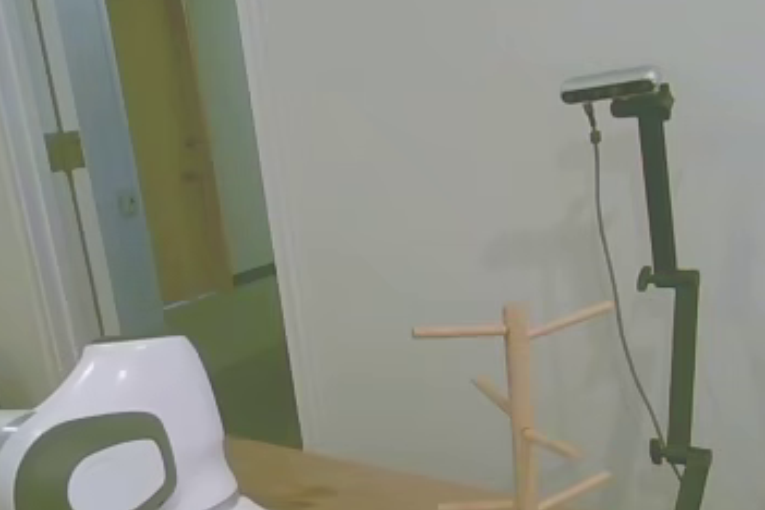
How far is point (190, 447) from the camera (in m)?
0.593
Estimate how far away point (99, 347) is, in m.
0.585
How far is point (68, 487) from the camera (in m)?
0.514
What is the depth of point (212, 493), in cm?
60.4
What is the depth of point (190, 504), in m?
0.596
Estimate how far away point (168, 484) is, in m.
0.563
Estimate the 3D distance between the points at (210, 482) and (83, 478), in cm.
10.8
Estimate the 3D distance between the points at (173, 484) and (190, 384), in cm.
7.2
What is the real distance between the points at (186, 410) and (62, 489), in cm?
10.8
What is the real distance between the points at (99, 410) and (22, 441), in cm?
5.0
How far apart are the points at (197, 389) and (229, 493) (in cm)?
8.0
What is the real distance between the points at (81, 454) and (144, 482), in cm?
4.8
